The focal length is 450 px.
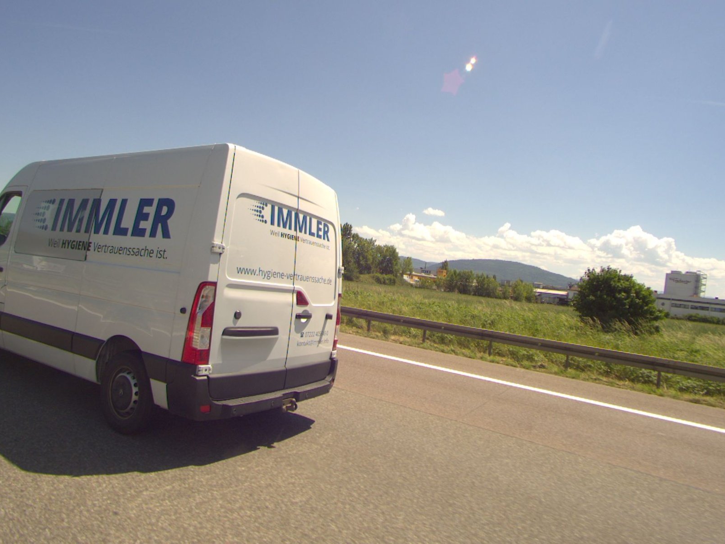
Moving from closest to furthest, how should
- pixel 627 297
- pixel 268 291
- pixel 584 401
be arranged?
1. pixel 268 291
2. pixel 584 401
3. pixel 627 297

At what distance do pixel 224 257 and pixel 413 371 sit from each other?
6.30 m

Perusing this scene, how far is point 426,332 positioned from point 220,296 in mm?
11079

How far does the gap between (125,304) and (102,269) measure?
49 cm

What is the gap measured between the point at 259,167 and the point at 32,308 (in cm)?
310

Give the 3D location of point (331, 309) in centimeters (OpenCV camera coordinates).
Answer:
(-22, 26, 317)

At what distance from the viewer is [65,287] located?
4.19 metres

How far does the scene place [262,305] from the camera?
2.97 meters

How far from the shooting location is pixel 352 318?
339 cm

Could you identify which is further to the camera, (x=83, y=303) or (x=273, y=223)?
(x=83, y=303)

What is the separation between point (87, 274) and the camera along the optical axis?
402 centimetres

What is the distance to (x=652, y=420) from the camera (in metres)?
7.41

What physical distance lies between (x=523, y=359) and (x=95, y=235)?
12.5 meters

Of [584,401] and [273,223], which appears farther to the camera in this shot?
[584,401]

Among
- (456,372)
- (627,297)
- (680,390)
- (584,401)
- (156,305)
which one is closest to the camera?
(156,305)

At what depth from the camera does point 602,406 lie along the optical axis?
8.40 m

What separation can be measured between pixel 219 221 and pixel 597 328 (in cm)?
1629

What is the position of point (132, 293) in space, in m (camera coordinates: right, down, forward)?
(-1.93, 0.17, 3.68)

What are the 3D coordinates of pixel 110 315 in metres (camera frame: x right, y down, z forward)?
(-2.17, 0.36, 3.78)

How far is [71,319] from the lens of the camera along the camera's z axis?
162 inches

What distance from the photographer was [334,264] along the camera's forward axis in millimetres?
3197

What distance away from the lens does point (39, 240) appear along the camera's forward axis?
15.6 feet

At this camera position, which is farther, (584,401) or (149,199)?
(584,401)
